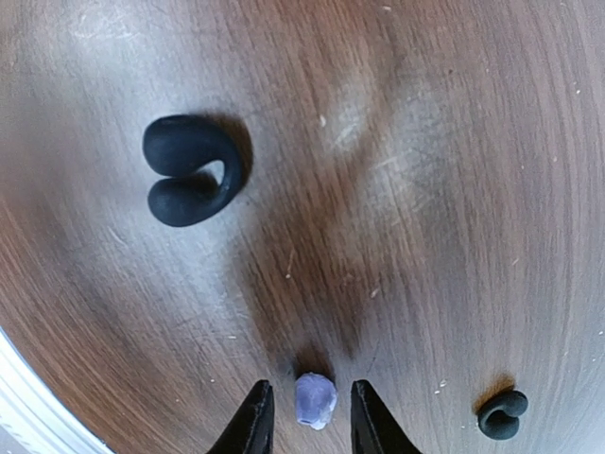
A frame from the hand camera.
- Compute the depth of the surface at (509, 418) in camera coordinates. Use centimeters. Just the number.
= 10.7
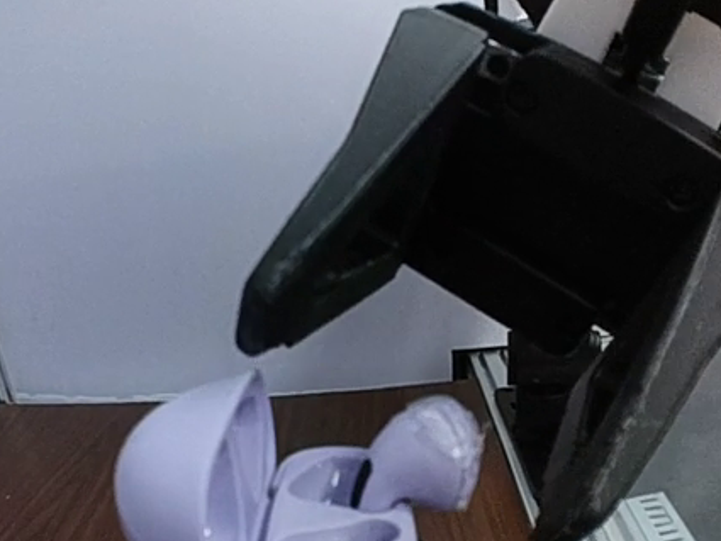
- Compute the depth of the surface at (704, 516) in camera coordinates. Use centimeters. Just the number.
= 40.1
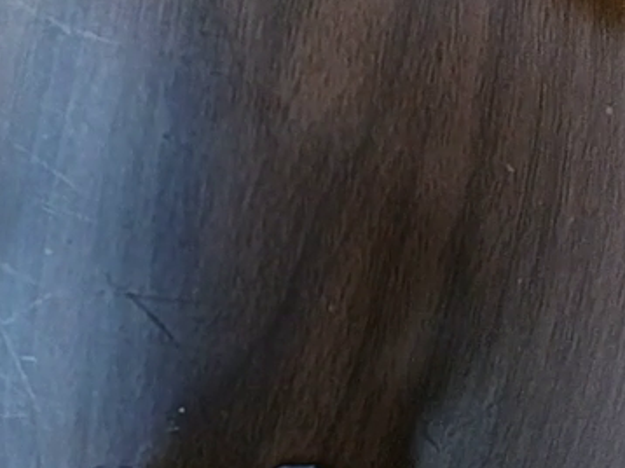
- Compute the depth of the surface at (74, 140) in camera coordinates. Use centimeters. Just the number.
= 10.1
